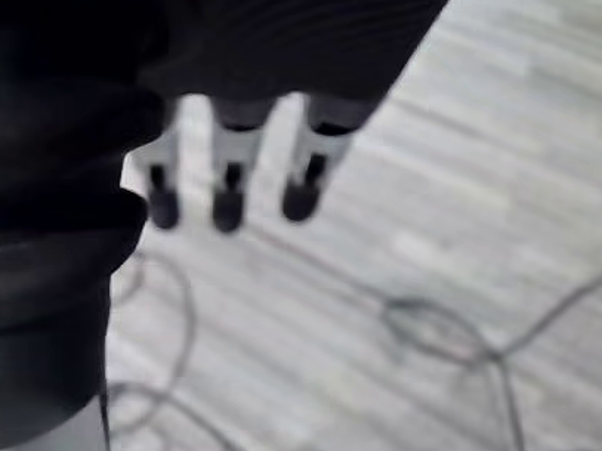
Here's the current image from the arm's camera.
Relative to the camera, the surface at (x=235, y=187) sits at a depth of 7.1 inches.
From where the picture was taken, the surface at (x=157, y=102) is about 2.6 inches away.
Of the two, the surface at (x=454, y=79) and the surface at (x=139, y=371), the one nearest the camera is the surface at (x=139, y=371).
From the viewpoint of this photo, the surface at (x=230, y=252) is 27.6 inches away.
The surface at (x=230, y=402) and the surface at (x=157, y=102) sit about 23.7 inches from each other.
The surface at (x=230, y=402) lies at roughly 23.5 inches from the camera.
